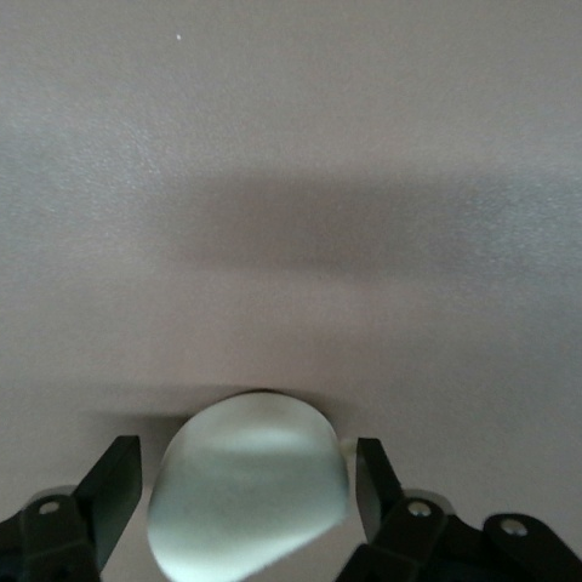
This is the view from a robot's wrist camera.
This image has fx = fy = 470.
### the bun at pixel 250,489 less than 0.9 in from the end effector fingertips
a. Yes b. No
b

